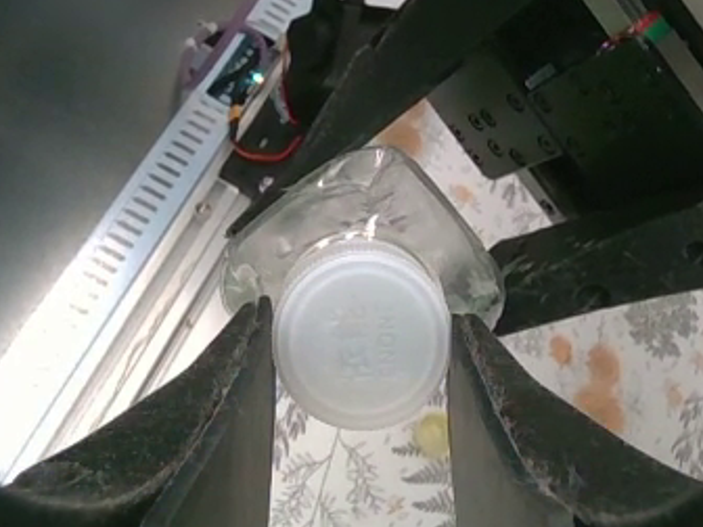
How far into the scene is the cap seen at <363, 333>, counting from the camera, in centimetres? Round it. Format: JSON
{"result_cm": 14}
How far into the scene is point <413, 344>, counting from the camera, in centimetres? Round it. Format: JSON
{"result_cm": 15}
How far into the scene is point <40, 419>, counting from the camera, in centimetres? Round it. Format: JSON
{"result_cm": 50}
